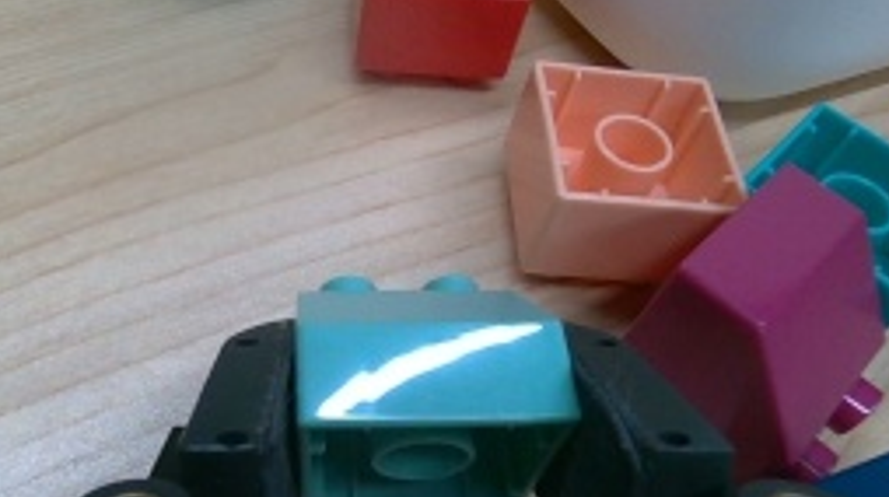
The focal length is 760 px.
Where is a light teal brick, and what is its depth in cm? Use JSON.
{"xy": [435, 386], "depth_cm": 8.0}
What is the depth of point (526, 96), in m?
0.133
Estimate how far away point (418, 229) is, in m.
0.139
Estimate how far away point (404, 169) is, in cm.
14.7
